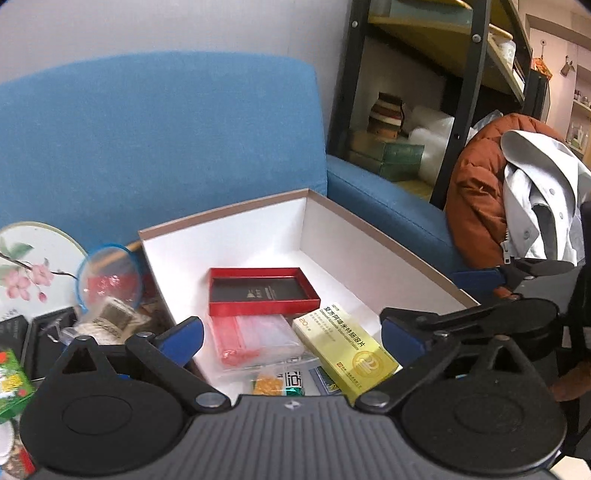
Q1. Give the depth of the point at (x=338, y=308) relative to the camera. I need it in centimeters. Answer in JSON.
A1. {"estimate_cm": 33.9}

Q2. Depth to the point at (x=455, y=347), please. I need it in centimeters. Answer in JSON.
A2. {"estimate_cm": 8.0}

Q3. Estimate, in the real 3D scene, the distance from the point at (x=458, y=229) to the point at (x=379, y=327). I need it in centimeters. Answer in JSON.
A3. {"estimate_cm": 17.2}

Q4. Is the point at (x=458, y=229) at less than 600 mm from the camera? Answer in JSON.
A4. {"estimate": true}

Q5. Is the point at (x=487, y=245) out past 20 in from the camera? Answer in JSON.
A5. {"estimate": false}

